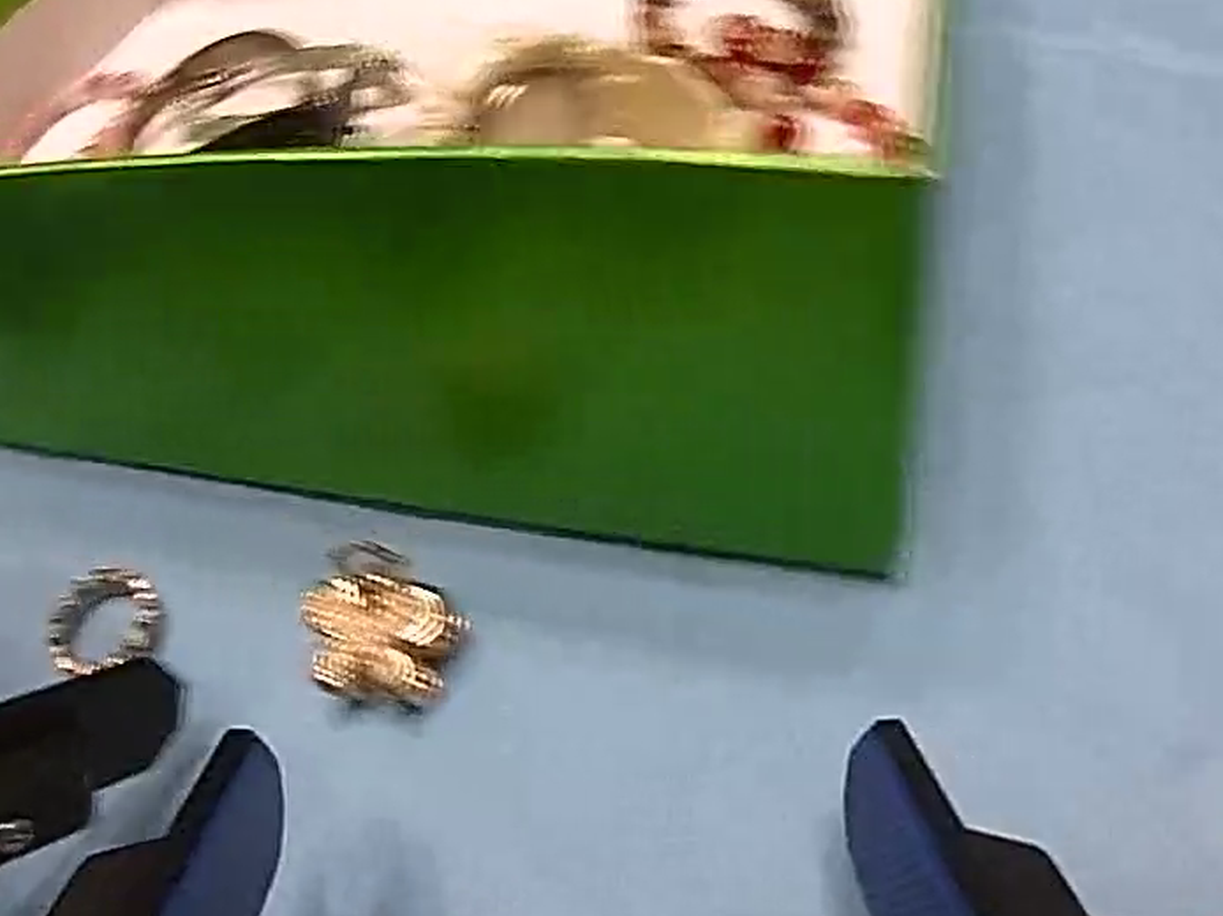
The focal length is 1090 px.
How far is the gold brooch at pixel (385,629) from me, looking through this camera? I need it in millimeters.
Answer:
154 millimeters
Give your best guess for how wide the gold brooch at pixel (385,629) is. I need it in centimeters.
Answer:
2.3 centimeters
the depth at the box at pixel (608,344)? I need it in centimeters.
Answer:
13.4 centimeters
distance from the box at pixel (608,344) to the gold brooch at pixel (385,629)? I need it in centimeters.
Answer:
5.4 centimeters
